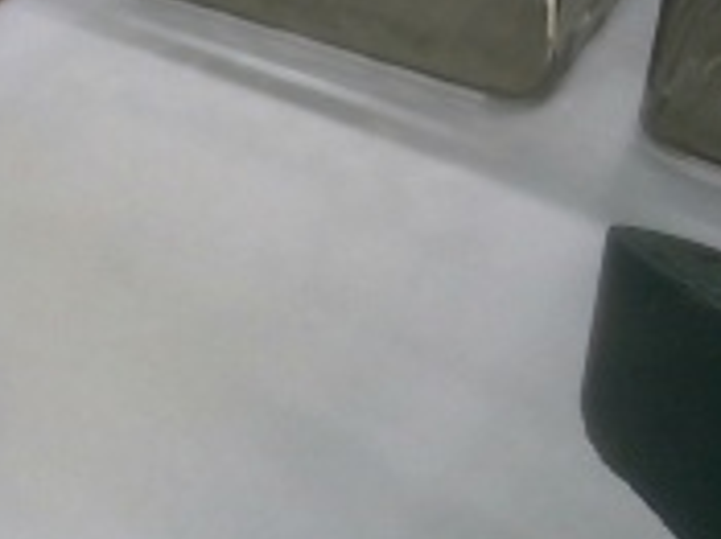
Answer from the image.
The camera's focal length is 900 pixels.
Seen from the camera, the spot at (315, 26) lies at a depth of 25.6 centimeters.
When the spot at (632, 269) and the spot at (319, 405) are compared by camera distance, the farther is the spot at (319, 405).
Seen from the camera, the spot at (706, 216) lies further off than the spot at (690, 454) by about 12.4 centimeters.
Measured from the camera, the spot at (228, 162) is 23.8 centimeters away.
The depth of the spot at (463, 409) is 19.1 centimeters.
